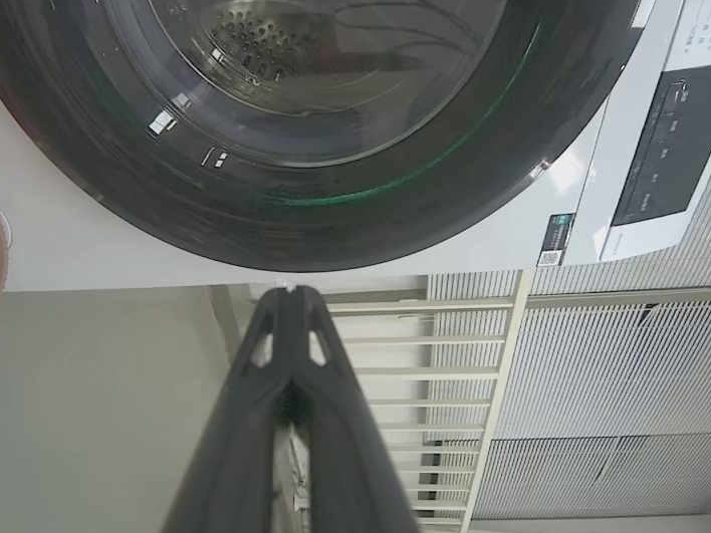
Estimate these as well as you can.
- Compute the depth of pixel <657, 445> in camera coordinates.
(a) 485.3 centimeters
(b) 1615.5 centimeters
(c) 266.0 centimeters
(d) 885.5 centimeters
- (c)
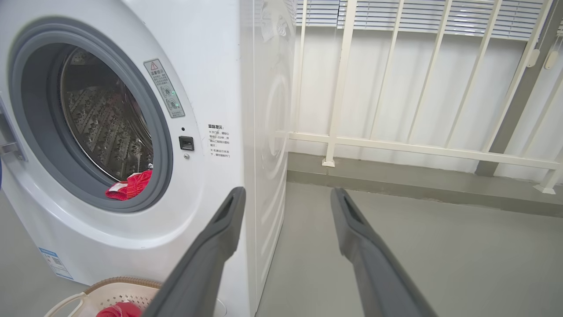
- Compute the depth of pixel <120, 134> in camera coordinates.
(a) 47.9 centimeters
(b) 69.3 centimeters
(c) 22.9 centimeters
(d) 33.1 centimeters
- (b)
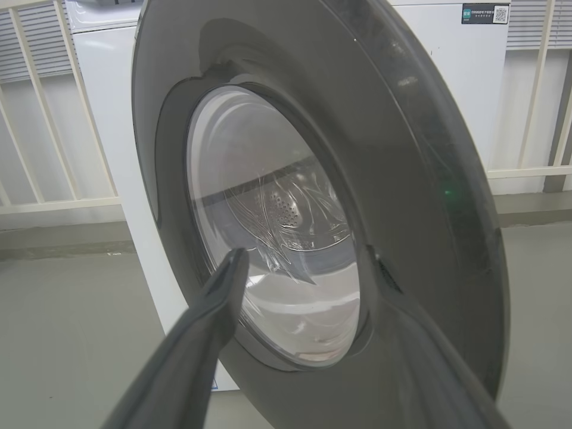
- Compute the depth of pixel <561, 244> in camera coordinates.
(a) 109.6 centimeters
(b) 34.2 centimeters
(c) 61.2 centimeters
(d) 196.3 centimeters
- (a)
